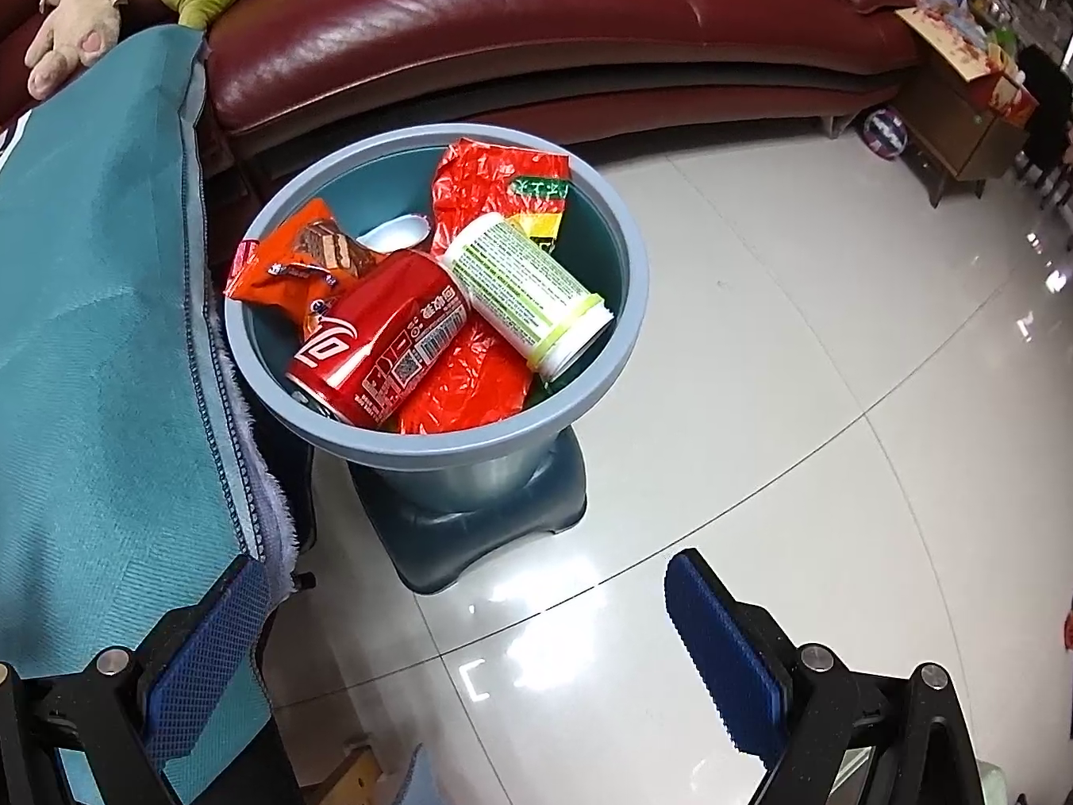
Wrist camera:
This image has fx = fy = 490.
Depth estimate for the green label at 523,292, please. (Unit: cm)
24 centimeters
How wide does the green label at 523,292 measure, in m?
0.05 meters
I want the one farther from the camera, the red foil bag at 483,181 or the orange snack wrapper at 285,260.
the red foil bag
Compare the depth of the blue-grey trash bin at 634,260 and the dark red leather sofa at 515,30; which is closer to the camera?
the blue-grey trash bin
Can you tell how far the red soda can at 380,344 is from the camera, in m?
0.23 meters
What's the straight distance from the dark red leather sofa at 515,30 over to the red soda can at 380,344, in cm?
54 centimeters
